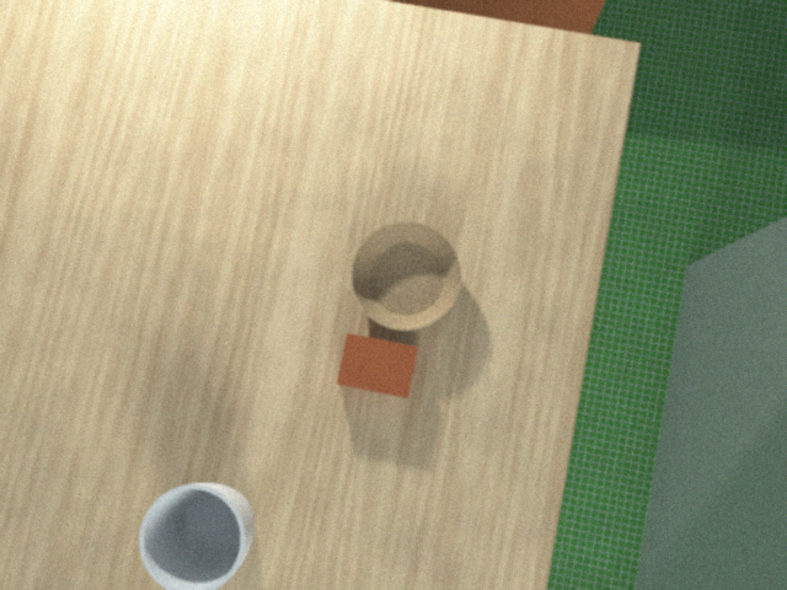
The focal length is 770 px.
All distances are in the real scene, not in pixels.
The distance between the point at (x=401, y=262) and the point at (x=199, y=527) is 29.0 cm.
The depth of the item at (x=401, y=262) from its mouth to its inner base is 2.2 cm.
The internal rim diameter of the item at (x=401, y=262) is 9.3 cm.
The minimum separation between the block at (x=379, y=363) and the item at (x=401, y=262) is 1.1 cm.
